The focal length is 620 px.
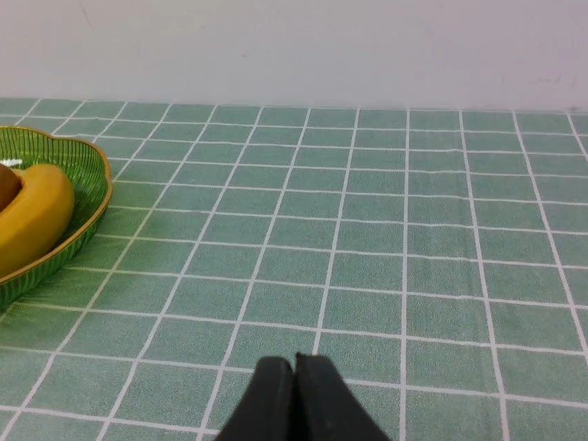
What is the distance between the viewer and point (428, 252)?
413 mm

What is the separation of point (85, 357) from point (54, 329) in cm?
3.4

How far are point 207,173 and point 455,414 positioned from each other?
0.291m

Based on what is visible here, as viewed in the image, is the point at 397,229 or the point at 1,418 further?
the point at 397,229

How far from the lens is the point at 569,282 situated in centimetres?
38.3

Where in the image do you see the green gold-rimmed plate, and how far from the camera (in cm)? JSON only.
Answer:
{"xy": [84, 168], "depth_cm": 48.6}

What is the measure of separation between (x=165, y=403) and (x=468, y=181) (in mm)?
296

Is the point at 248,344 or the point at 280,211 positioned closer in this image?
the point at 248,344

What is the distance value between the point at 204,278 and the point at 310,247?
7.6 centimetres

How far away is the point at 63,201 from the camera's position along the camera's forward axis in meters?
0.430

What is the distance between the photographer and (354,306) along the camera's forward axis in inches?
14.53

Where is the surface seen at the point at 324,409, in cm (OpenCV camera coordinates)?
(0.4, 2.8, 9.2)

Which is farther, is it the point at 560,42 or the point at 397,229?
the point at 560,42

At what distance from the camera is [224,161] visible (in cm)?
53.1

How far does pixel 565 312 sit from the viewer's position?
36.1 cm

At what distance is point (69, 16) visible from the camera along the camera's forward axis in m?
0.602

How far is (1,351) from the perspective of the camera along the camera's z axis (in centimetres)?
34.5

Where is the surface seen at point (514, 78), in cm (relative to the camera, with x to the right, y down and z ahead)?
(19.9, -12.9, 58.0)
